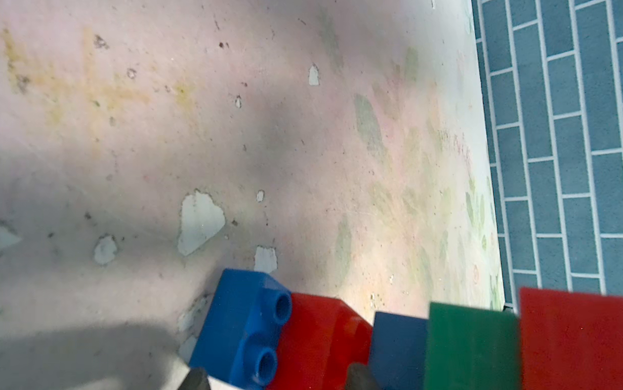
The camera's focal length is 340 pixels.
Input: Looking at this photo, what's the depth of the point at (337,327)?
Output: Approx. 10.4 cm.
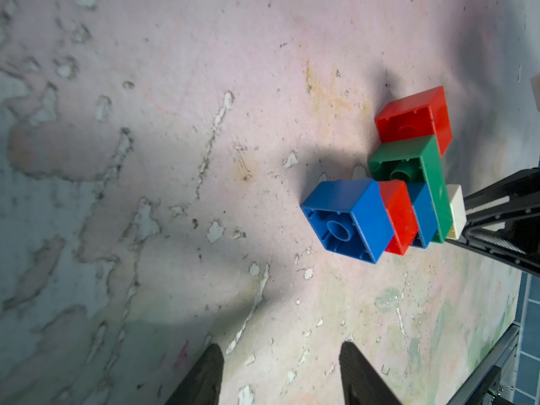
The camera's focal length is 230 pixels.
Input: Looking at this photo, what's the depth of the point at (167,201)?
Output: Approx. 8.2 cm.
